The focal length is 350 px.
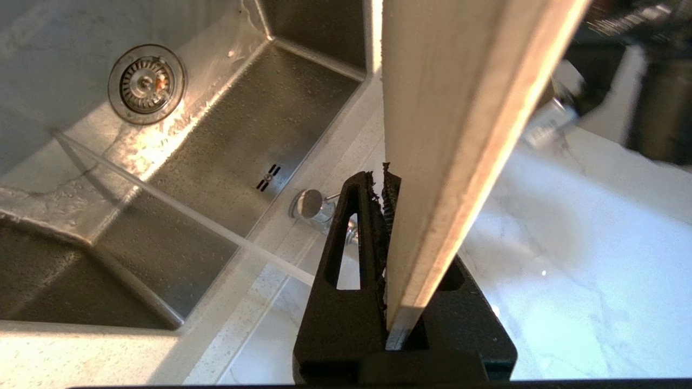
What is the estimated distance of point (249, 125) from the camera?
592 mm

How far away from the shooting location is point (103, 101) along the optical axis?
44.4 cm

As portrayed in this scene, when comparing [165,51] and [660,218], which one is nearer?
[165,51]

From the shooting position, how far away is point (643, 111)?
0.229 metres

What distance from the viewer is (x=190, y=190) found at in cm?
55.1

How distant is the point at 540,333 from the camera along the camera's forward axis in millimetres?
529

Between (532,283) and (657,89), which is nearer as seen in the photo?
(657,89)

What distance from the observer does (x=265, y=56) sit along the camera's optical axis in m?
0.638

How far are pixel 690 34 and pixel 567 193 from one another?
47.6 centimetres

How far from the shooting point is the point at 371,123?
682 millimetres

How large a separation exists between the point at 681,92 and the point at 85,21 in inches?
21.25

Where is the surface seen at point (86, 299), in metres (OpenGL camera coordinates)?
(-0.321, -0.128, -0.425)

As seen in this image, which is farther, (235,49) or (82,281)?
(235,49)

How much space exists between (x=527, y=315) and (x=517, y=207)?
184mm

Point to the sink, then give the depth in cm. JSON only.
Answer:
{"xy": [226, 140], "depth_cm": 58.2}

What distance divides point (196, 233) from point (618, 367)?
2.156ft

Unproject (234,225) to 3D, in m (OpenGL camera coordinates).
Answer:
(-0.171, -0.045, -0.531)

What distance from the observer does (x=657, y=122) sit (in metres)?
0.223
